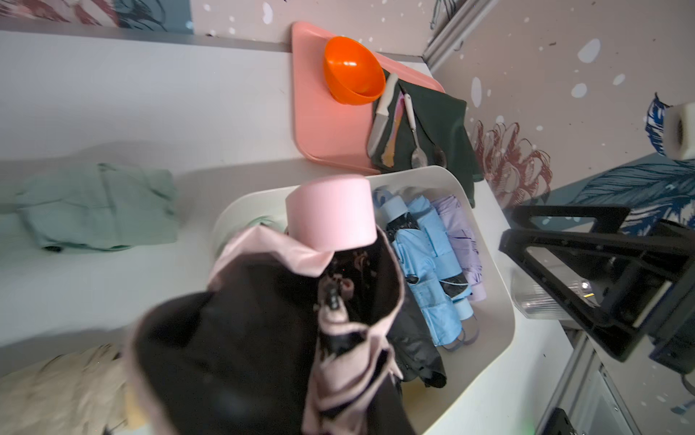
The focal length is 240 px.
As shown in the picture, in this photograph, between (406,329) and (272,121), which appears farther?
(272,121)

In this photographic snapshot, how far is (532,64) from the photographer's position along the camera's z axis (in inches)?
20.37

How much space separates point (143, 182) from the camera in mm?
197

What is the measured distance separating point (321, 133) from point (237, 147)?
131mm

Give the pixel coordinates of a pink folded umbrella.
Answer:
(330, 218)

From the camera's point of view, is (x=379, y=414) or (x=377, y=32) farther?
(x=377, y=32)

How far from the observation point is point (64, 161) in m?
0.236

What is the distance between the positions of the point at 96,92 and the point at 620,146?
803 millimetres

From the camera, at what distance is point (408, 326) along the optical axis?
0.893 ft

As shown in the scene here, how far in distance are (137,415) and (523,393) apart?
53.8 cm

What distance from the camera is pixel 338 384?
0.061 metres

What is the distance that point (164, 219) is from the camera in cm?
19.6

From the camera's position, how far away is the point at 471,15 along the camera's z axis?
0.574 m

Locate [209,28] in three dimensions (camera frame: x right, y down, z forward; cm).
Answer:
(-20.9, -26.8, 37.9)

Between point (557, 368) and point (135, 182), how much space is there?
2.368ft

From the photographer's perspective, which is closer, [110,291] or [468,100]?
[110,291]

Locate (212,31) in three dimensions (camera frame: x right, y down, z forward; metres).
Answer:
(-0.206, -0.266, 0.383)

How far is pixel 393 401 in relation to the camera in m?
0.064
